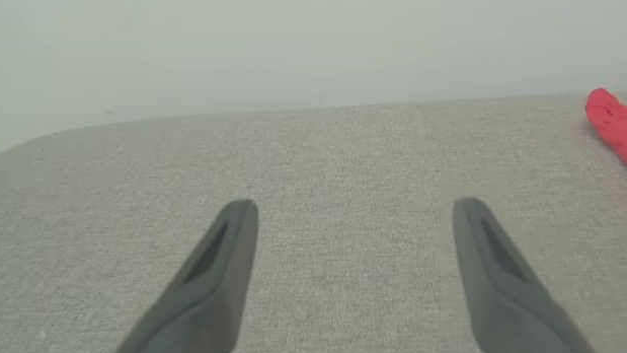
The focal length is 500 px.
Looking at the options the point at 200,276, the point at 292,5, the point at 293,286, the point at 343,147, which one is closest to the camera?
the point at 200,276

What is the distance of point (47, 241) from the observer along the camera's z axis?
0.321 m

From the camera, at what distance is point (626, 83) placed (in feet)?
1.816

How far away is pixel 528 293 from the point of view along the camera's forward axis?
0.075m

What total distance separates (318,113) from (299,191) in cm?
14.1

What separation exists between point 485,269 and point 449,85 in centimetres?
53.9

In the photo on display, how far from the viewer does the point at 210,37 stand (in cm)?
59.9

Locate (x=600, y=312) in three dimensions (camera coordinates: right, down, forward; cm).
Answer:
(12.7, 6.1, 20.5)

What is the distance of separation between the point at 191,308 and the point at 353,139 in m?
0.309

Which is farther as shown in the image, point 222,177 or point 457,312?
point 222,177

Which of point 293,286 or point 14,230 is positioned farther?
point 14,230

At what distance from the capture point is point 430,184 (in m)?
0.307

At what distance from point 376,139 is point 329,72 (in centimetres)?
24.9

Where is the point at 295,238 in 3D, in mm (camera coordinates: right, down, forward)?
(-10, 35, 280)

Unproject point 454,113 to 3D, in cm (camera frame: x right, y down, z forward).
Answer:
(11.8, -5.3, 40.5)

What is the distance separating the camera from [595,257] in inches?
9.14

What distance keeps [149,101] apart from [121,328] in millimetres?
458

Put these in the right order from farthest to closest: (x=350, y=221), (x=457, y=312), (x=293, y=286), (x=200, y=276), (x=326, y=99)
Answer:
1. (x=326, y=99)
2. (x=350, y=221)
3. (x=293, y=286)
4. (x=457, y=312)
5. (x=200, y=276)

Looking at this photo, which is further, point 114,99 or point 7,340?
point 114,99

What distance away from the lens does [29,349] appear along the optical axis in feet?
0.813

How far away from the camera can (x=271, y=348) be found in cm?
22.1

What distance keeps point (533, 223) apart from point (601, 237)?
0.114 feet

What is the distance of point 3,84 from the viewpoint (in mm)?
674
